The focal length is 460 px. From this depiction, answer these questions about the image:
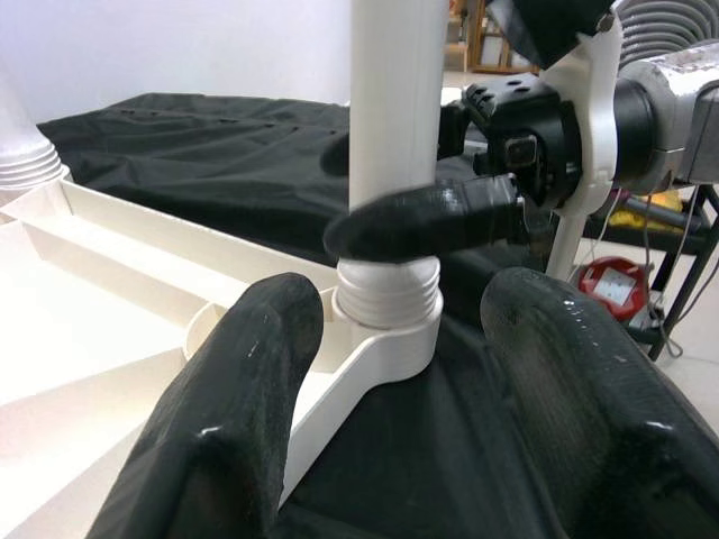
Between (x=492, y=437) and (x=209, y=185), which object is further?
(x=209, y=185)

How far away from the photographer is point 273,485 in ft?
0.224

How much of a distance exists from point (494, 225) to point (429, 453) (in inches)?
3.70

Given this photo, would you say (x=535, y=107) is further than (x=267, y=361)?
Yes

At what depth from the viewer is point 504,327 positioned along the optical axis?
91 millimetres

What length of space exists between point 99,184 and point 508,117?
1.071 ft

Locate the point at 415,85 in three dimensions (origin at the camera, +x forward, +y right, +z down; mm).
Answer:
(169, 18, -68)

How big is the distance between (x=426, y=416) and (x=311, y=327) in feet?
0.393

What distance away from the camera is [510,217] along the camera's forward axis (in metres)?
0.167

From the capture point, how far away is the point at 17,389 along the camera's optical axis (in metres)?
0.198

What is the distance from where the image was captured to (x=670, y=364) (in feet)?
3.503

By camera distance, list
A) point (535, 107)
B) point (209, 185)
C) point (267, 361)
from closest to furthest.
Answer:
point (267, 361) < point (535, 107) < point (209, 185)

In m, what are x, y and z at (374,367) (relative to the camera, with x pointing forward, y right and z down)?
(0.212, 0.004, 0.046)

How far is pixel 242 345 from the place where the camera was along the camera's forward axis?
0.217ft

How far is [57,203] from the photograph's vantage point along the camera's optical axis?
31.2cm

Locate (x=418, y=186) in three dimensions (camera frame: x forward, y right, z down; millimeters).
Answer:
(190, 22, -34)

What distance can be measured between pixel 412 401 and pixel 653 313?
3.512 ft

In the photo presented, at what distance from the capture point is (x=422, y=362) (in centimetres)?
22.2

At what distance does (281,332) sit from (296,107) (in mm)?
578

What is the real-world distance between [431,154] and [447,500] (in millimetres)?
133

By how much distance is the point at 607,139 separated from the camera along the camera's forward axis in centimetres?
17.0

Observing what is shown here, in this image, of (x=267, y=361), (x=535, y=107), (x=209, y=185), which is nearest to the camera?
(x=267, y=361)

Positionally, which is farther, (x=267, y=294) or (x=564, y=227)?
(x=564, y=227)
